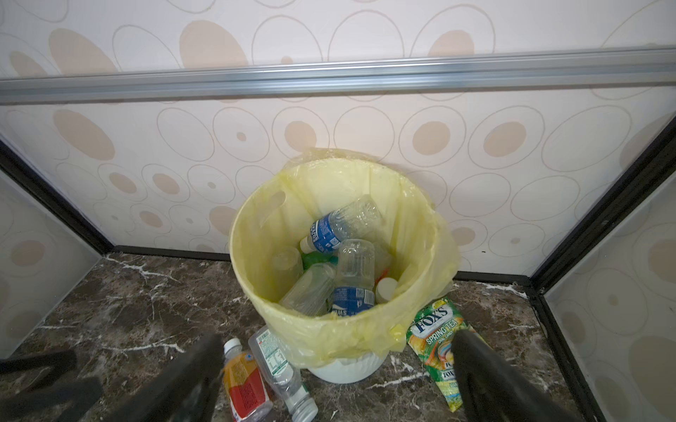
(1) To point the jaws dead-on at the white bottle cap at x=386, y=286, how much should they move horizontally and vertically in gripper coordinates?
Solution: right 0.081 m, down 0.189 m
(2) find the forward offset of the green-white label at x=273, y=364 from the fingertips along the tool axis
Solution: 0.192 m
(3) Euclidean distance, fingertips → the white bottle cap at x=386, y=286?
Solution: 0.305 m
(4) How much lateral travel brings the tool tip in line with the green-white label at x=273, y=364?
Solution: left 0.108 m
